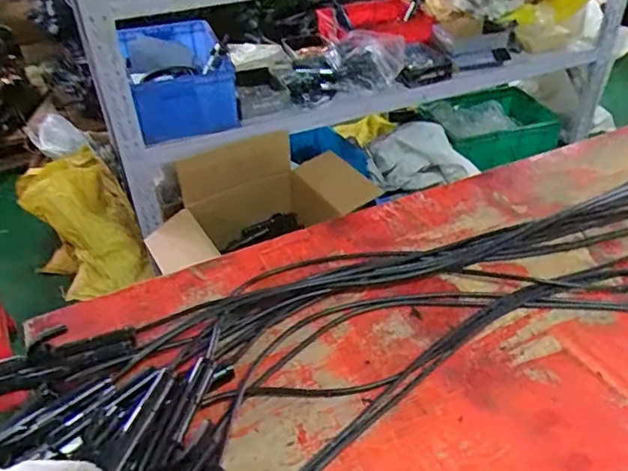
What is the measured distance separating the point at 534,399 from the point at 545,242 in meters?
0.343

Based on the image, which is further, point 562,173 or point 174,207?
point 174,207

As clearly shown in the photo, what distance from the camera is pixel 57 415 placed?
729 millimetres

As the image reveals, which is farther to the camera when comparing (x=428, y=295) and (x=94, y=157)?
(x=94, y=157)

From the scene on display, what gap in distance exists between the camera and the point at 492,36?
84.38 inches

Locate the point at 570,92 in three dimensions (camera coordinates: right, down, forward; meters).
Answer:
(1.117, -0.621, 2.511)

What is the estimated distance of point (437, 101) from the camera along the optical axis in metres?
2.300

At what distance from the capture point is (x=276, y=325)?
0.878 meters

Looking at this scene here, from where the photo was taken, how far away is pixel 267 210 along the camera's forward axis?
1.956 meters

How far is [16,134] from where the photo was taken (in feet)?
7.599

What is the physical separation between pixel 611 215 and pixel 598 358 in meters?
0.369

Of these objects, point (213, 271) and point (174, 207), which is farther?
point (174, 207)

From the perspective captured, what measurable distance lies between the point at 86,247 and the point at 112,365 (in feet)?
4.038

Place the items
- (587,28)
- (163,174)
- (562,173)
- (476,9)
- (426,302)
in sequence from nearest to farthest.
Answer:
(426,302)
(562,173)
(163,174)
(476,9)
(587,28)

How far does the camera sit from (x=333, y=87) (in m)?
1.902

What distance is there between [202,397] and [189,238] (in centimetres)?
108.6

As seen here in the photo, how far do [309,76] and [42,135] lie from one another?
93.8cm

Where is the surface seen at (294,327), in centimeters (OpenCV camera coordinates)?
(-2.9, 14.0, 88.0)

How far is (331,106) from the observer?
6.227 ft

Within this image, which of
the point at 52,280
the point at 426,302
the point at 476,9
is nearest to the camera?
the point at 426,302

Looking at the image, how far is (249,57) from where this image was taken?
196.1 cm

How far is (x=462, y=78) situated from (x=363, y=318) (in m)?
1.563

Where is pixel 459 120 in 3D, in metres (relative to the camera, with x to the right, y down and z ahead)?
(0.613, -0.484, 2.427)
